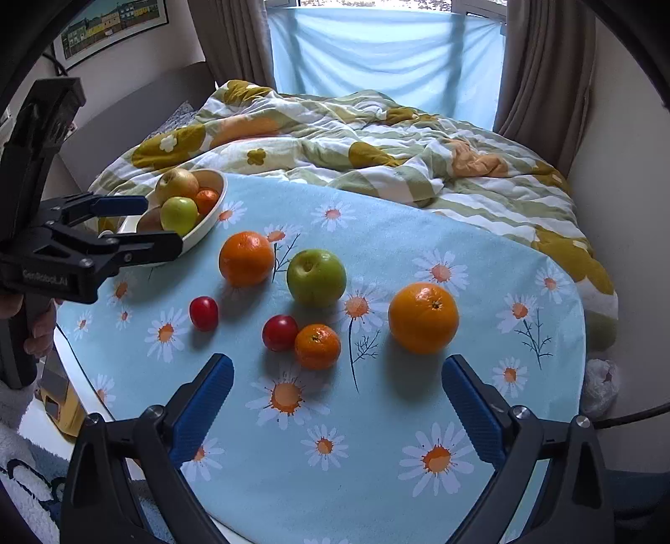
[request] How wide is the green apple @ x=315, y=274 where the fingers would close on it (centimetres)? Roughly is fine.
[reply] 5 centimetres
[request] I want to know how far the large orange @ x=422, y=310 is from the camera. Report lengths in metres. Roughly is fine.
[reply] 0.18 metres
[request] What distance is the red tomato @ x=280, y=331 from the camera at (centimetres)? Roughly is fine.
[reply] 20 centimetres
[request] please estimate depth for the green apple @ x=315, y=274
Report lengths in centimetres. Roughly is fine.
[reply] 20 centimetres
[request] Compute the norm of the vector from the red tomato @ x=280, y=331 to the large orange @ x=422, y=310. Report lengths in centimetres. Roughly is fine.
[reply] 11 centimetres
